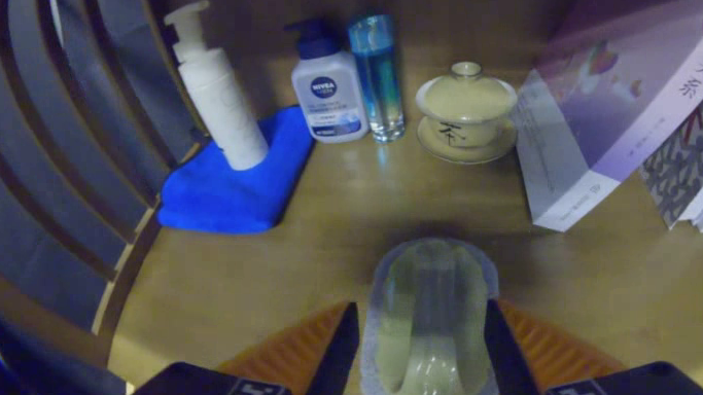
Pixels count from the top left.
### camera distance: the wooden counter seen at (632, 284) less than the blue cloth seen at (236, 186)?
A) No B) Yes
B

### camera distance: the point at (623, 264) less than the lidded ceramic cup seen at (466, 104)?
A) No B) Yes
B

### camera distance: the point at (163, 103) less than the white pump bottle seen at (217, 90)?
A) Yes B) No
B

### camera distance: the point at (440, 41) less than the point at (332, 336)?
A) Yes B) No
B

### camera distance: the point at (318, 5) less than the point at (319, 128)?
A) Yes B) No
A

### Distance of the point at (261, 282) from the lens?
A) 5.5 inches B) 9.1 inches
B

